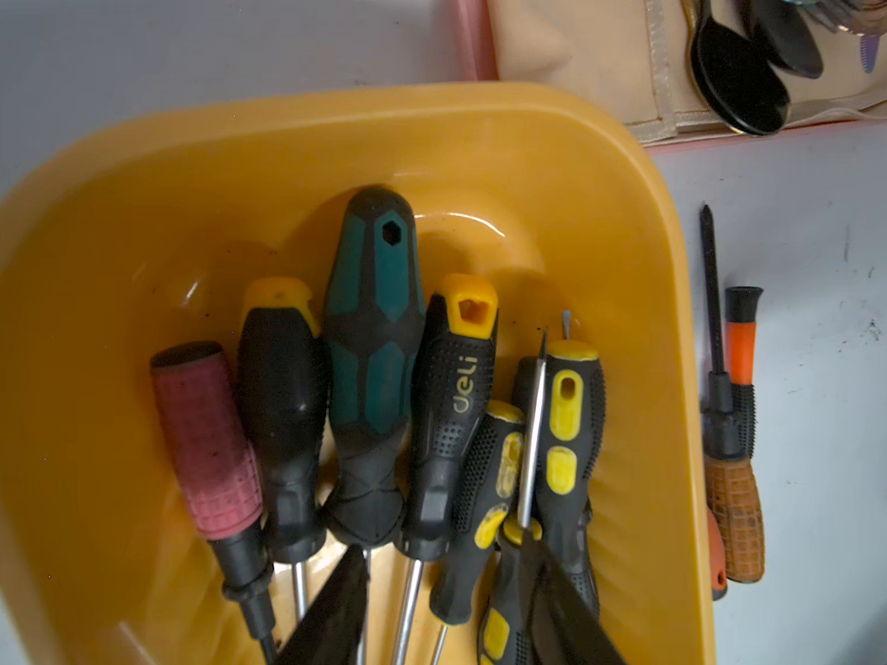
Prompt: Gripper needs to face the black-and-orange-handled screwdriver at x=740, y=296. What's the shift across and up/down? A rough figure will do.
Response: Right by 152 mm / up by 17 mm

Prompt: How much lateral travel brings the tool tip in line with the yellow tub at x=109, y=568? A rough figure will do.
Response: Left by 76 mm

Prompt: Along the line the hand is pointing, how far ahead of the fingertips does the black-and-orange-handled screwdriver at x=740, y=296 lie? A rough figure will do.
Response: 124 mm

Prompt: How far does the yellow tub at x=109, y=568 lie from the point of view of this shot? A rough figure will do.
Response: 88 mm

